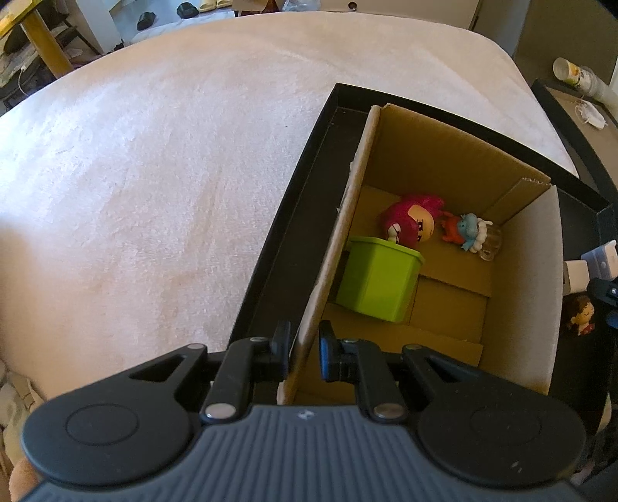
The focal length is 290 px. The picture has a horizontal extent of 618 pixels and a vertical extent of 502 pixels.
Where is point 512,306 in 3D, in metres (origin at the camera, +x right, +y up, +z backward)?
(0.152, -0.035, -0.169)

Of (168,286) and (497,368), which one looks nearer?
(497,368)

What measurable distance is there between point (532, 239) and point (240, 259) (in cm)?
22.6

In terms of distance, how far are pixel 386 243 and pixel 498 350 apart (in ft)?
0.398

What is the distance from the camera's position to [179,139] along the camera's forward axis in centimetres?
27.7

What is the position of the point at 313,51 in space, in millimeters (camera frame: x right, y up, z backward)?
(12, 282, -319)

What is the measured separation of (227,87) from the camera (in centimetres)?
30.1

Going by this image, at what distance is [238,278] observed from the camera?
0.726 ft

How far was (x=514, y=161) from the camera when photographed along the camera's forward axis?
5.68 inches

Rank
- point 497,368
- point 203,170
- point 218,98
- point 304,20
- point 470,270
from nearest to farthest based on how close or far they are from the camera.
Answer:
point 497,368
point 470,270
point 203,170
point 218,98
point 304,20

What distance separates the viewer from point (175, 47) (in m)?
0.345

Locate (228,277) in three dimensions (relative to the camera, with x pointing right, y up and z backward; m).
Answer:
(-0.061, -0.015, -0.222)

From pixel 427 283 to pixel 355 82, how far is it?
0.251 m

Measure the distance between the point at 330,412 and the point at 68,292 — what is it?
0.973 ft

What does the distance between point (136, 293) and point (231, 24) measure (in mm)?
448

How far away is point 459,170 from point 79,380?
0.368 metres

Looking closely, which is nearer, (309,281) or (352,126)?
(309,281)

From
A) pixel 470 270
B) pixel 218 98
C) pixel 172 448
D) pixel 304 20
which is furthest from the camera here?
pixel 304 20

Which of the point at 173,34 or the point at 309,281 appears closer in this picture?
the point at 309,281

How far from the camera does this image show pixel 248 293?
19.1cm

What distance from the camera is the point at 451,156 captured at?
16.6 cm

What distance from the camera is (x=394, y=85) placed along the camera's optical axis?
0.964 ft

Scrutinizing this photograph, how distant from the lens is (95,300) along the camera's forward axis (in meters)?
0.216
